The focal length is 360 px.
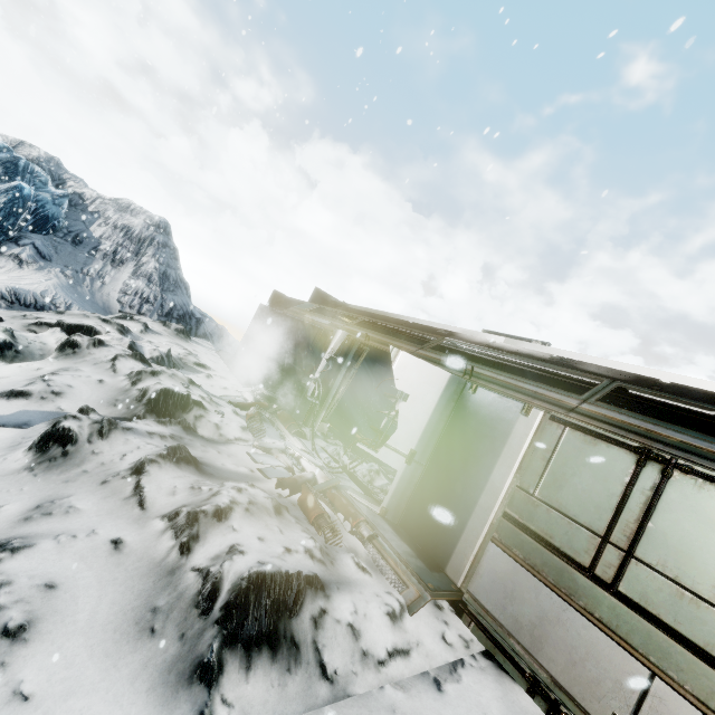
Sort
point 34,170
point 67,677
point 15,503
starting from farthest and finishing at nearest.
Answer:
point 34,170
point 15,503
point 67,677

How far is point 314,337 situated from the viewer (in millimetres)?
10953

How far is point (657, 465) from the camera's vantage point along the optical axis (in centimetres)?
370

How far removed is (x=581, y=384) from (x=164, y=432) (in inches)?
286

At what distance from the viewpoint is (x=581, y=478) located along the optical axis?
4.17 m

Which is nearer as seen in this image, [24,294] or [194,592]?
[194,592]

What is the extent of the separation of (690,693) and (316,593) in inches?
129

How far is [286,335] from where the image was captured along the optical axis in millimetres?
12734

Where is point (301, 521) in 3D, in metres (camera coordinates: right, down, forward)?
(-0.77, 2.22, 4.85)

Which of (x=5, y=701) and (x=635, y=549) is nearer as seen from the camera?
(x=5, y=701)

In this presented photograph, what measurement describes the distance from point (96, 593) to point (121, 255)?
17594 mm

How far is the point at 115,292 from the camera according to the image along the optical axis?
51.6 feet

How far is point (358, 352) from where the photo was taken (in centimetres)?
938

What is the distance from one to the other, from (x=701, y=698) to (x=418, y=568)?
279 cm

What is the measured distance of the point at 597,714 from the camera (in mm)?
3336

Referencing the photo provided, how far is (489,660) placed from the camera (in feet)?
13.3

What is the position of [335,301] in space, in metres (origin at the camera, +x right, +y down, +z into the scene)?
(-1.09, -2.83, 17.95)

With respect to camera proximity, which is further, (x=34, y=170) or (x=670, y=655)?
(x=34, y=170)

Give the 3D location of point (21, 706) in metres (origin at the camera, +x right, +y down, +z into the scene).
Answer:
(-2.18, 2.26, 2.32)

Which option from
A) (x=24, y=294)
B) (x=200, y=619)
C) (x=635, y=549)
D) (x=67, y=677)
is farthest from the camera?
(x=24, y=294)

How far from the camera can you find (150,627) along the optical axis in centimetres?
295

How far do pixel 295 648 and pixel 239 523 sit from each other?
1286mm

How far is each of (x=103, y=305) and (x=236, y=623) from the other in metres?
15.8
